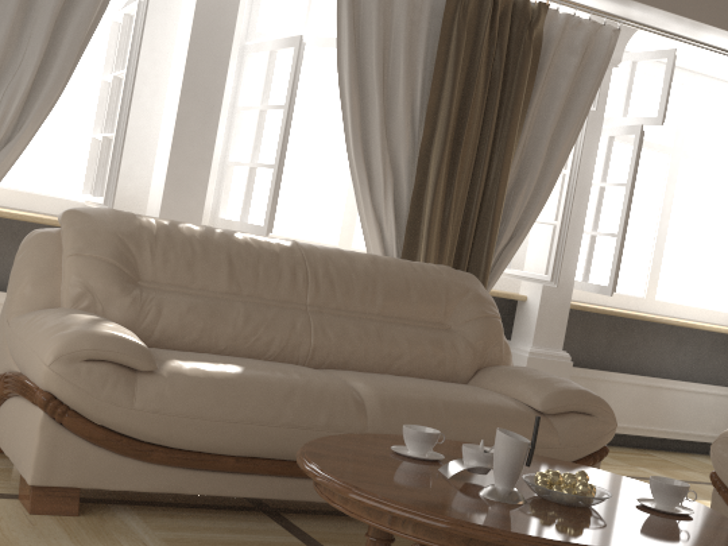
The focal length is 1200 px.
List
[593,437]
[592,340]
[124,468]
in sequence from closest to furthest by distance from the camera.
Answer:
[124,468], [593,437], [592,340]

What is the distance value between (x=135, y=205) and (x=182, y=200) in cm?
38

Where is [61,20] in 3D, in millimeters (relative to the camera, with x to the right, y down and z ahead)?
(-1196, -997, 4747)

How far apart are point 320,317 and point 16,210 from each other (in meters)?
1.78

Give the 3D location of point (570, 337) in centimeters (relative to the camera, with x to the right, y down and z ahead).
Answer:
(119, 37, 687)

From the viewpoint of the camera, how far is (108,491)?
12.8ft

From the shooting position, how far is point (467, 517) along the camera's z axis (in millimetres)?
2607

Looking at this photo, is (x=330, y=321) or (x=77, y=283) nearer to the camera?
(x=77, y=283)

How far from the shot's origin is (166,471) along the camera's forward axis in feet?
12.0

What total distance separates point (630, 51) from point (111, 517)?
4567 mm

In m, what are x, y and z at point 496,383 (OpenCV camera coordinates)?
(0.51, 0.42, 4.56)

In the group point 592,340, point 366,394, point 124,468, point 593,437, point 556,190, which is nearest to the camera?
point 124,468

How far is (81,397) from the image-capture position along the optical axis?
11.4ft

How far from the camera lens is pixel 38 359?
352 cm

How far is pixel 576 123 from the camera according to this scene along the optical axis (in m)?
5.83

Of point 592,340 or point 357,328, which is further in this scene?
point 592,340

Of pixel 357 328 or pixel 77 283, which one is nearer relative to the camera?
pixel 77 283

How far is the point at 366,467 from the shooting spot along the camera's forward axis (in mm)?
2977

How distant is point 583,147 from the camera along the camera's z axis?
608 cm

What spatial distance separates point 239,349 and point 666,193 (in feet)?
12.5

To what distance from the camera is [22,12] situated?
4.63 metres

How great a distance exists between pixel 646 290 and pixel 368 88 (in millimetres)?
2698

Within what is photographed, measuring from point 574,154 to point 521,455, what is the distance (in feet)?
11.4
